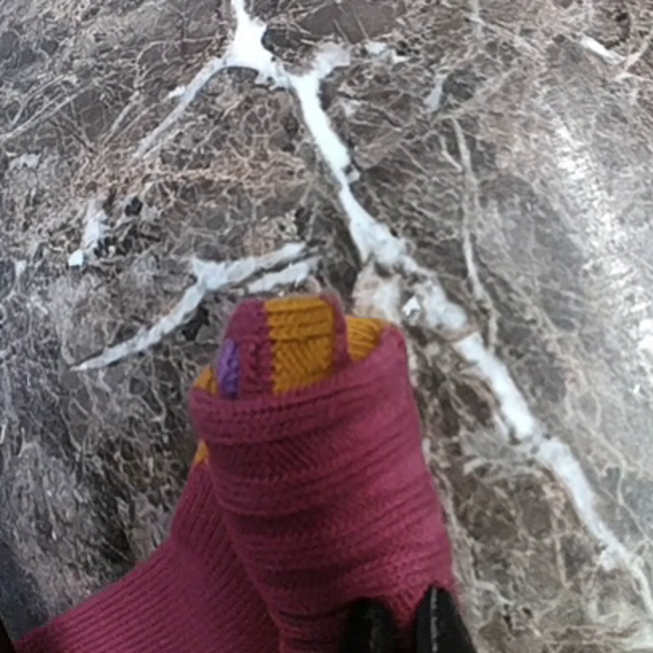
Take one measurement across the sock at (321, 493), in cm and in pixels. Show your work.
Physical size ≈ 3.5 cm
Endpoints: (224, 515), (427, 470)
Size in pixels = √((427 − 224)² + (515 − 470)²) = 208 px
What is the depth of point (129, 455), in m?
0.123
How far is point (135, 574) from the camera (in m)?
0.111
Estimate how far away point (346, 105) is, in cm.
12.9
